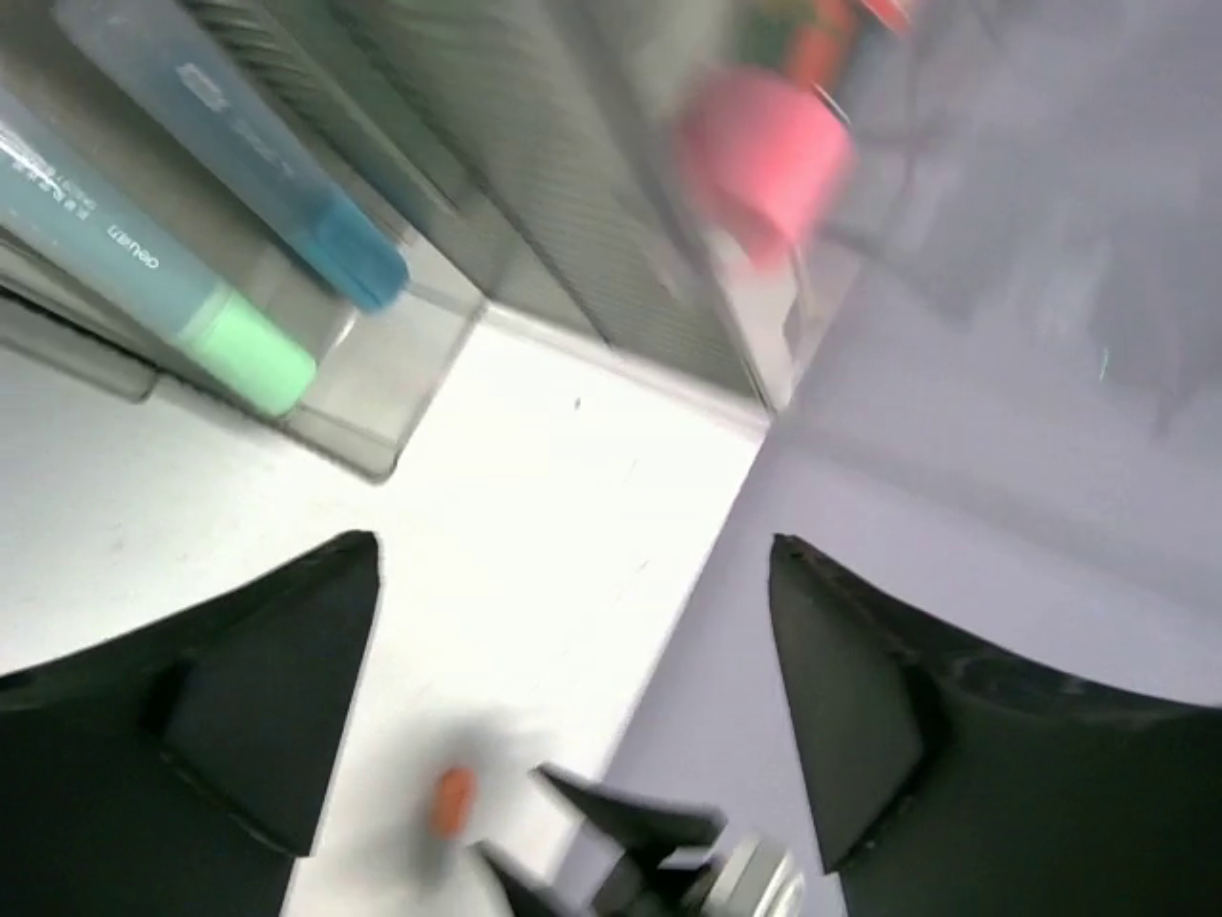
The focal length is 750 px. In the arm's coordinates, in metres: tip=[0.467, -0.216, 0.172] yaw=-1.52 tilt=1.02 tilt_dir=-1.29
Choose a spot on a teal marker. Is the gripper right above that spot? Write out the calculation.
Teal marker: at (134, 268)
Going straight down, the gripper lands at: (145, 349)
Error right in the picture ~ -0.001 m
Error up in the picture ~ 0.029 m
Picture right, in the arm's axes = (cos(yaw), sin(yaw)) = (cos(-1.52), sin(-1.52)) = (0.051, -0.999)
Picture up, in the arm's axes = (-sin(yaw), cos(yaw)) = (0.999, 0.051)
Move = error right * picture right + error up * picture up = -0.001 * (0.051, -0.999) + 0.029 * (0.999, 0.051) = (0.029, 0.002) m
Goal = tip + move = (0.467, -0.216) + (0.029, 0.002) = (0.496, -0.214) m
Length of the move = sqrt(0.029**2 + 0.002**2) = 0.029 m
Lined up (within 0.02 m)? 0.029 >= 0.02, so no
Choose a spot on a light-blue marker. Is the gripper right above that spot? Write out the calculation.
Light-blue marker: at (230, 153)
Going straight down, the gripper lands at: (145, 349)
Error right in the picture ~ 0.034 m
Error up in the picture ~ 0.047 m
Picture right, in the arm's axes = (cos(yaw), sin(yaw)) = (cos(-1.52), sin(-1.52)) = (0.051, -0.999)
Picture up, in the arm's axes = (-sin(yaw), cos(yaw)) = (0.999, 0.051)
Move = error right * picture right + error up * picture up = 0.034 * (0.051, -0.999) + 0.047 * (0.999, 0.051) = (0.049, -0.032) m
Goal = tip + move = (0.467, -0.216) + (0.049, -0.032) = (0.516, -0.248) m
Length of the move = sqrt(0.049**2 + (-0.032)**2) = 0.059 m
Lined up (within 0.02 m)? 0.059 >= 0.02, so no
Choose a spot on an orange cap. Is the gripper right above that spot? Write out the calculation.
Orange cap: at (451, 803)
Going straight down, the gripper lands at: (145, 349)
Error right in the picture ~ 0.057 m
Error up in the picture ~ -0.360 m
Picture right, in the arm's axes = (cos(yaw), sin(yaw)) = (cos(-1.52), sin(-1.52)) = (0.051, -0.999)
Picture up, in the arm's axes = (-sin(yaw), cos(yaw)) = (0.999, 0.051)
Move = error right * picture right + error up * picture up = 0.057 * (0.051, -0.999) + (-0.360) * (0.999, 0.051) = (-0.357, -0.075) m
Goal = tip + move = (0.467, -0.216) + (-0.357, -0.075) = (0.110, -0.291) m
Length of the move = sqrt((-0.357)**2 + (-0.075)**2) = 0.365 m
Lined up (within 0.02 m)? 0.365 >= 0.02, so no
